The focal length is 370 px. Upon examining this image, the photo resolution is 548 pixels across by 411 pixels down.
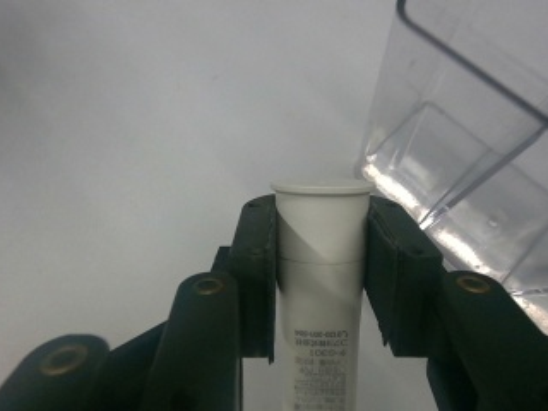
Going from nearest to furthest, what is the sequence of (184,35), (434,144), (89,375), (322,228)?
(89,375) < (322,228) < (434,144) < (184,35)

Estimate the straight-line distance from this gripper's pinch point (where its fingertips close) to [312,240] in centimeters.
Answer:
3.6

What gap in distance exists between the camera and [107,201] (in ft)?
0.631

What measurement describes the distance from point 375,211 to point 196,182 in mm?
123

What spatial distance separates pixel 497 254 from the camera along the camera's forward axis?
0.526 feet

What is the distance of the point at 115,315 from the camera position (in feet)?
0.574

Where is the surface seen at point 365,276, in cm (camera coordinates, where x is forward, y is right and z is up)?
(8.3, 2.1, -1.6)

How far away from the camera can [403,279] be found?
0.222 feet

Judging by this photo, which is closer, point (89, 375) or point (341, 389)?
point (89, 375)

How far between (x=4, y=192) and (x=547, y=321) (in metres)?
0.268

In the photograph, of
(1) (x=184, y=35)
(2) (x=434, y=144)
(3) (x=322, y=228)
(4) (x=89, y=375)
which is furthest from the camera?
(1) (x=184, y=35)

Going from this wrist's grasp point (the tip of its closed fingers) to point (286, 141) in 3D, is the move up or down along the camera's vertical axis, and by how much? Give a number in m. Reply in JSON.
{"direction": "up", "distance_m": 0.039}

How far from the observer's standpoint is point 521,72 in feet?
0.601

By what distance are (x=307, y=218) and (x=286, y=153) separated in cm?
11.5

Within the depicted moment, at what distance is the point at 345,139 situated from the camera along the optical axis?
0.185m

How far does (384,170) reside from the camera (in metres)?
0.178

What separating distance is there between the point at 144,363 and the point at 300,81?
0.168m

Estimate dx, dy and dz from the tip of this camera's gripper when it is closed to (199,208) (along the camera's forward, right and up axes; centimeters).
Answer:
(7.3, -4.9, 0.5)

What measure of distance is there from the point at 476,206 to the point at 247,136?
0.116 m

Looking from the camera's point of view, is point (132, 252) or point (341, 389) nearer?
point (341, 389)

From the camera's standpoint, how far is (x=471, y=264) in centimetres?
16.1

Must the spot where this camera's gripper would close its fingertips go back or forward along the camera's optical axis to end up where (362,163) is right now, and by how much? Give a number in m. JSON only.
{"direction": "forward", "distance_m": 0.069}

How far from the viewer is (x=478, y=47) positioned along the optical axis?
7.50 inches

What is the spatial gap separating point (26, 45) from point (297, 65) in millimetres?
166

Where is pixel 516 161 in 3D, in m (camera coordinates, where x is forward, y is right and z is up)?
(0.171, 0.114, 0.021)

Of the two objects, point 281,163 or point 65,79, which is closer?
point 281,163

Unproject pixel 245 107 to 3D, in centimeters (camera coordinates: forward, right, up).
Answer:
(19.8, -1.5, 5.2)
